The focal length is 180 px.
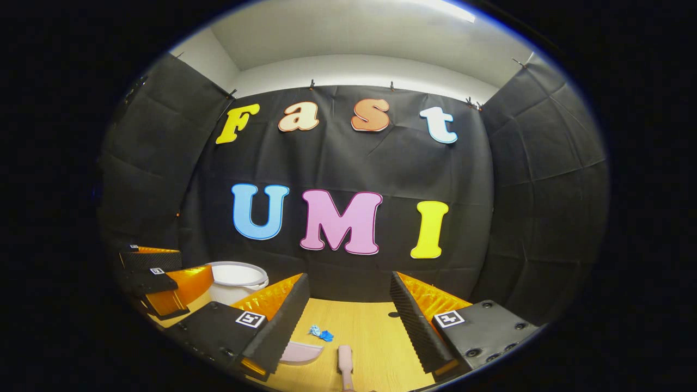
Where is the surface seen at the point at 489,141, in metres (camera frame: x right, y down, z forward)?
(0.830, -0.397, 0.723)

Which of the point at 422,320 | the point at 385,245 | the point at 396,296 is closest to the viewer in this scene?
the point at 422,320

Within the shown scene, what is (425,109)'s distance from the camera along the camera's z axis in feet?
2.563

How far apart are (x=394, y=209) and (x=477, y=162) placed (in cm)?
56.2

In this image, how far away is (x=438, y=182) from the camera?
2.339 feet

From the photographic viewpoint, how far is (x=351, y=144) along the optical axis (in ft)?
2.442

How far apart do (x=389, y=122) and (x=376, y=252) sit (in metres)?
0.693

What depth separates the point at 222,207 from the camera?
72.0cm

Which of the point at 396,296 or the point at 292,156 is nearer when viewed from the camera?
the point at 396,296

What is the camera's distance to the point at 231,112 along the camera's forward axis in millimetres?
761

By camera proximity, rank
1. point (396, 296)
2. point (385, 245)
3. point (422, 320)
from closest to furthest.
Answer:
point (422, 320) < point (396, 296) < point (385, 245)

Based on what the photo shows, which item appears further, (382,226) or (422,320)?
(382,226)

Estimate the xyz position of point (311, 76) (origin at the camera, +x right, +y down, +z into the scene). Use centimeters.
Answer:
(-24.6, -91.2, 83.7)

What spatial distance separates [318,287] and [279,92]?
1.232 metres

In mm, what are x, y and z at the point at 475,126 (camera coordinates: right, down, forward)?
(757, -505, 757)

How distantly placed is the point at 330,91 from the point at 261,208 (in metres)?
0.798

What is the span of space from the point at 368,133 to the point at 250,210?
69.0 centimetres

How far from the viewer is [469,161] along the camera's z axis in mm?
723

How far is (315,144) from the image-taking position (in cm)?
74.4

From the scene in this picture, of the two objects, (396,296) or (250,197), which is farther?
(250,197)

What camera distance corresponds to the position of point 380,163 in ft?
2.392

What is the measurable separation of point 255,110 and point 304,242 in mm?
871

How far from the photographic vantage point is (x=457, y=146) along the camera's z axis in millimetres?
739
